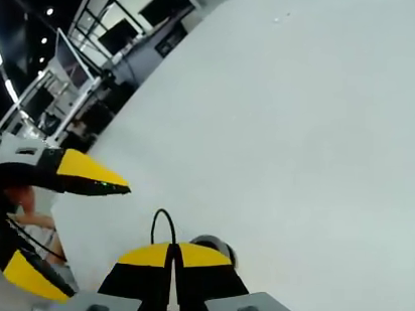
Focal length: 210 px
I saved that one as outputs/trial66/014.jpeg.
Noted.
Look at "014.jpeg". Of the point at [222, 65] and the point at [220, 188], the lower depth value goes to the point at [220, 188].
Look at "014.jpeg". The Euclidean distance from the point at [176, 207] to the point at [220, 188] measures 5 cm.
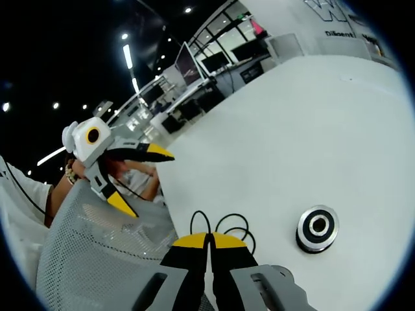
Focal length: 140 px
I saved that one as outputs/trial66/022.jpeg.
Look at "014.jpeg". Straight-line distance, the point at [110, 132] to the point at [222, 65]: 34 cm.
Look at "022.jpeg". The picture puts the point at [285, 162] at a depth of 17 cm.
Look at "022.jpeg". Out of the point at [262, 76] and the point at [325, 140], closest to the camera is the point at [325, 140].
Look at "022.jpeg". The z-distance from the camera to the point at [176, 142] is 49 cm.
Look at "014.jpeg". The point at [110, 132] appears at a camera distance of 52 cm.
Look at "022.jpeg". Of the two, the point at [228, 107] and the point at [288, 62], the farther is the point at [288, 62].
